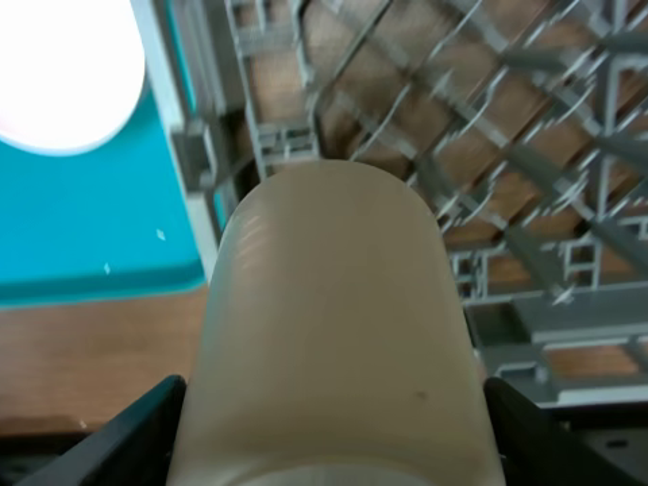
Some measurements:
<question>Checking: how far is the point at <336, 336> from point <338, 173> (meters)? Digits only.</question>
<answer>0.046</answer>
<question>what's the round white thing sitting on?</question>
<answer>It's on the blue tray.</answer>
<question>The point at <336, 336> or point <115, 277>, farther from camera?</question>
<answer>point <115, 277></answer>
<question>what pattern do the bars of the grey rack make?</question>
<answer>criss-cross lattice</answer>
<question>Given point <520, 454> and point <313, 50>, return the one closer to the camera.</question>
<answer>point <520, 454></answer>
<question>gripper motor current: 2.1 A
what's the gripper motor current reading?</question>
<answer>The gripper motor current is 2.1 A.</answer>
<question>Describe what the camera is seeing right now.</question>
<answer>A smooth beige rounded object fills the near foreground between dark gripper fingers, with a grey lattice rack and a blue tray holding something round and white on a brown wooden surface behind it.</answer>
